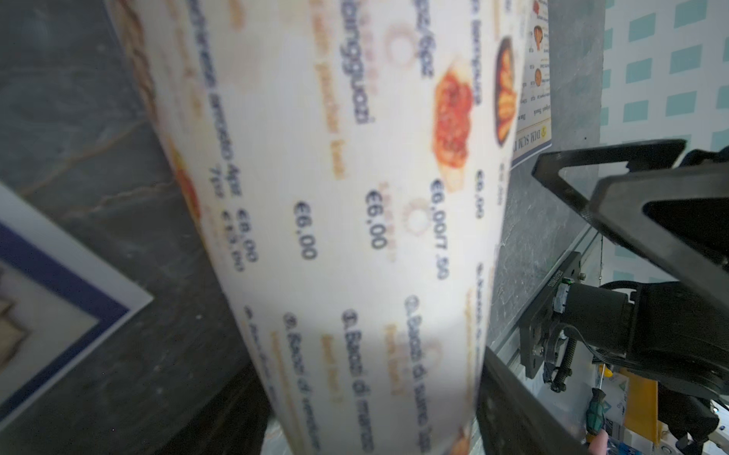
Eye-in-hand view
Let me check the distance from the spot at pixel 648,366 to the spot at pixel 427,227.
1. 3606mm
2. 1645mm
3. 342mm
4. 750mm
3
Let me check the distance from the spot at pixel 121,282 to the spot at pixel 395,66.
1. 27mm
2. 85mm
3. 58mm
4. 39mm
2
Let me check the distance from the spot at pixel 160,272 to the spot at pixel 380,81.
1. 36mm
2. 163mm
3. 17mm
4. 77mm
4
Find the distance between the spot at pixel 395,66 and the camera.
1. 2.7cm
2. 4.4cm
2
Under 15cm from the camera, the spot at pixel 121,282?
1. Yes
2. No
1
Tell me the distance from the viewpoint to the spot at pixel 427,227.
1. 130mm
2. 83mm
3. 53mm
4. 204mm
3
